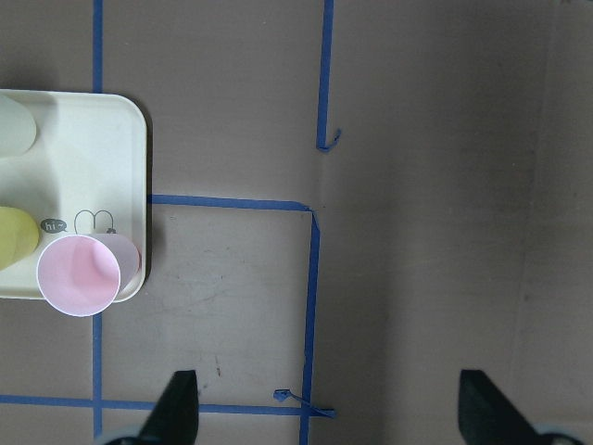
In the real scene, the pink cup at (x=82, y=273) and point (x=172, y=302) are separated by 9.8 cm, point to point.
In this image, the depth of the pink cup at (x=82, y=273) is roughly 44.8 cm.
From the lens, point (x=107, y=170) is about 46.1 cm away.
The vector from point (x=375, y=178) to point (x=180, y=256) has a length of 23.1 cm.
The real-world distance between point (x=571, y=178) and point (x=194, y=307) is approximately 44.3 cm.
Relative to the camera, point (x=180, y=256) sits at a depth of 47.5 cm.
From where the picture was taken, point (x=194, y=307) is about 48.2 cm away.
